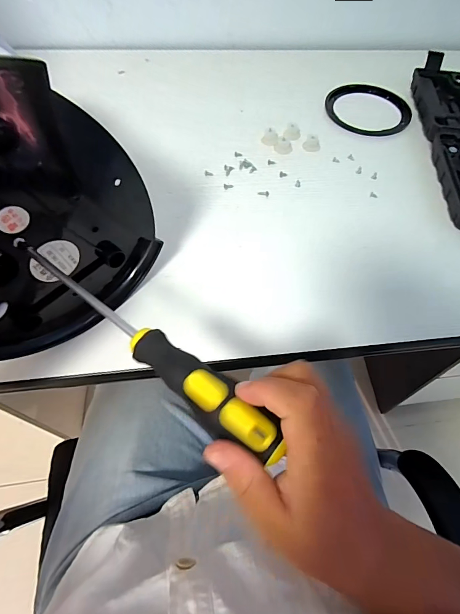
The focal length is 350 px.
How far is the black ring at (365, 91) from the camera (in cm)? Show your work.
Endpoints: (324, 102), (412, 117)
Actual size ≈ 13.8 cm
Size in the image = √((412 - 324)² + (117 - 102)²) = 89 px
Depth = focal length · actual size / size in the image = 350 · 13.8 / 89 = 54.3 cm
